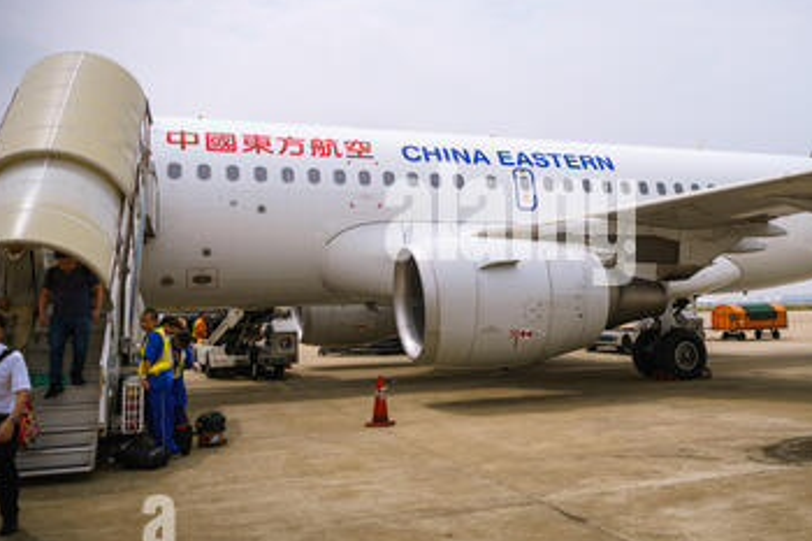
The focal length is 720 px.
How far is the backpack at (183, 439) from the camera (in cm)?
634.4
